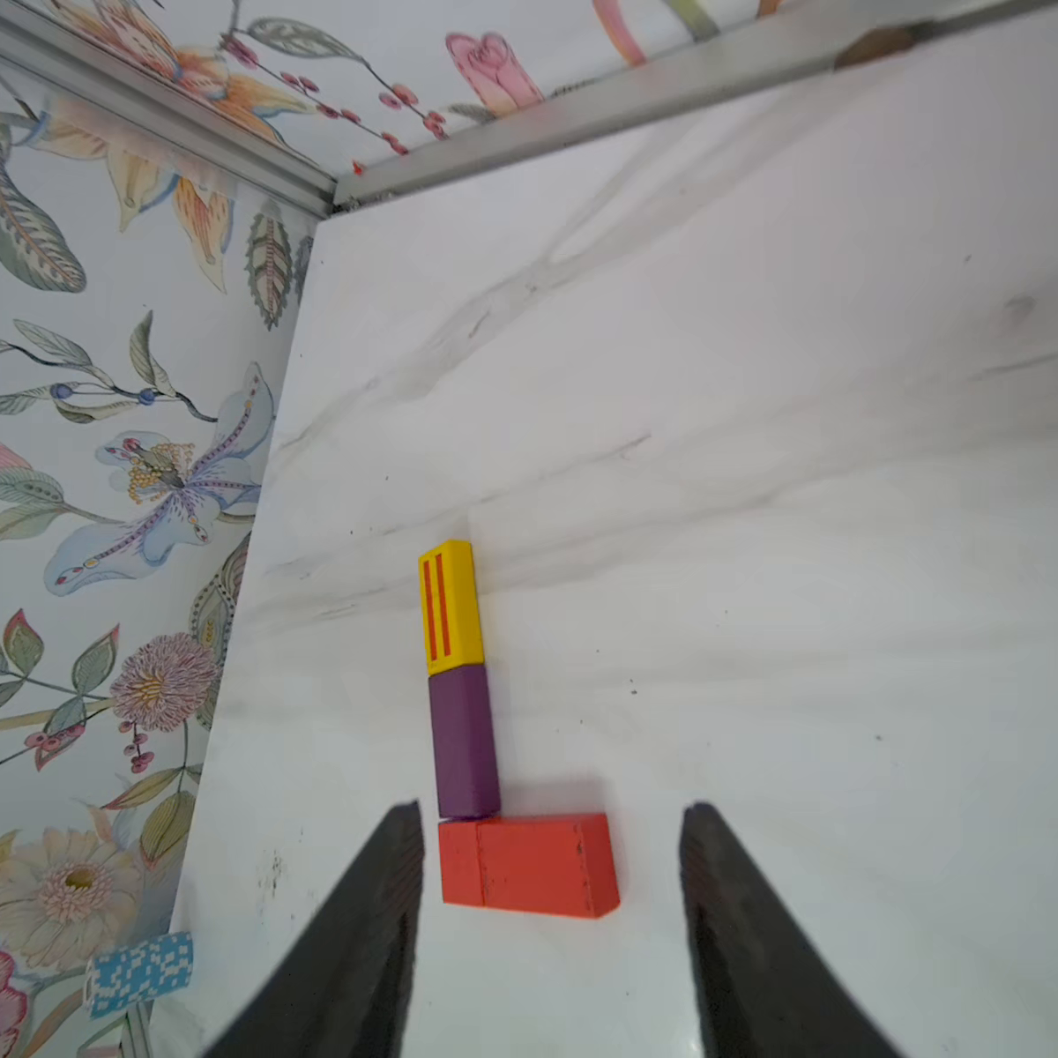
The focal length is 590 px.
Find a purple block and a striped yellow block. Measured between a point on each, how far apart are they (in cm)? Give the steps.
Purple block: at (463, 736), depth ~ 26.7 cm
Striped yellow block: at (445, 567), depth ~ 29.2 cm
Offset in the image plane ~ 7.0 cm
Depth offset = 29.2 - 26.7 = 2.5 cm
Straight-line distance = sqrt(offset in the image plane**2 + depth offset**2) = sqrt(7.0**2 + 2.5**2) = 7.4 cm
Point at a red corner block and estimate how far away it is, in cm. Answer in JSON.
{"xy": [516, 865], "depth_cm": 23.4}
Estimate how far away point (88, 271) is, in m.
0.455
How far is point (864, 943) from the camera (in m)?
0.161
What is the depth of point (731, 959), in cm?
7.4
